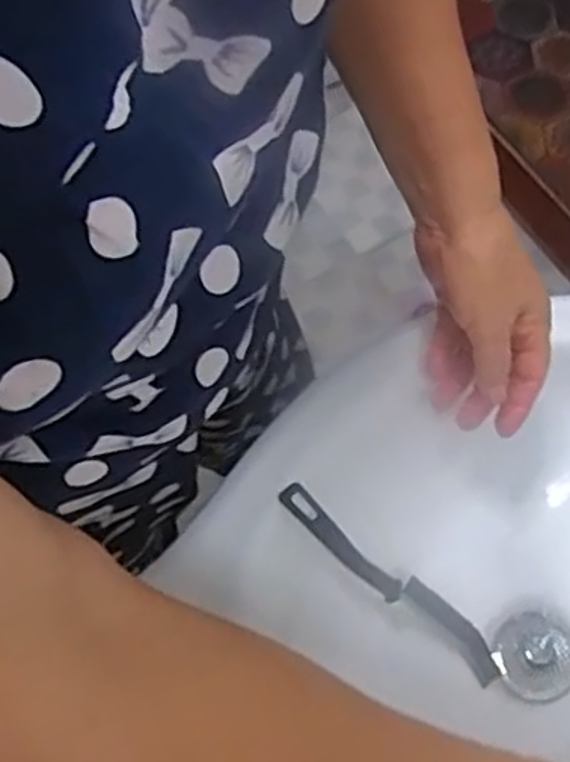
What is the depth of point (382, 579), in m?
0.56
